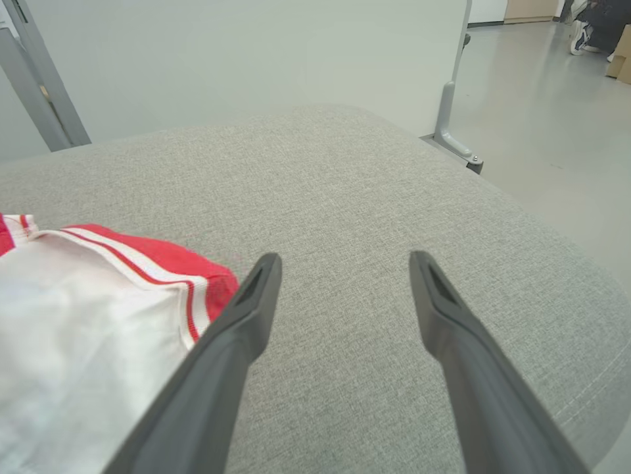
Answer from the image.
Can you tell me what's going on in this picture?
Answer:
Two dark gripper fingers reach over a grey textured surface with a white and red piece of fabric at the left, and a pale panel and shiny floor lie beyond.
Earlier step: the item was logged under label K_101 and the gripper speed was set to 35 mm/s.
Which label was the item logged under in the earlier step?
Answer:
K_101
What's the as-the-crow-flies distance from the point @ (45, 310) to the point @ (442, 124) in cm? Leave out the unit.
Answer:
110.4
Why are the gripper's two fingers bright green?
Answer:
They aren't green; both fingers are dark grey.
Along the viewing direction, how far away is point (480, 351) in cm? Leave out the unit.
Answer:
6.8
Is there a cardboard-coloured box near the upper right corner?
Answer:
Yes, part of a brown box shows at the right edge near the top.
